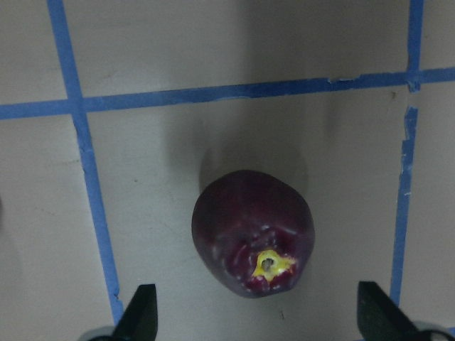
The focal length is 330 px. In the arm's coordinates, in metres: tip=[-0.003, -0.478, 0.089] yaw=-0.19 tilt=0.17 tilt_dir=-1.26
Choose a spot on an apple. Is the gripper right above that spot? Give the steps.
Apple: at (253, 230)
Going straight down, the gripper lands at: (248, 265)
Offset right in the image ≈ 0.004 m
Offset up in the image ≈ 0.018 m
Image right, in the arm's axes = (cos(yaw), sin(yaw)) = (cos(-0.19), sin(-0.19)) = (0.982, -0.189)
Image up, in the arm's axes = (-sin(yaw), cos(yaw)) = (0.189, 0.982)
Move = offset right * image right + offset up * image up = 0.004 * (0.982, -0.189) + 0.018 * (0.189, 0.982) = (0.007, 0.017) m
Target = tip + move = (-0.003, -0.478) + (0.007, 0.017) = (0.004, -0.461) m
Length of the move = sqrt(0.007^2 + 0.017^2) = 0.018 m
Lined up (within 0.02 m)? 0.018 < 0.02, so yes
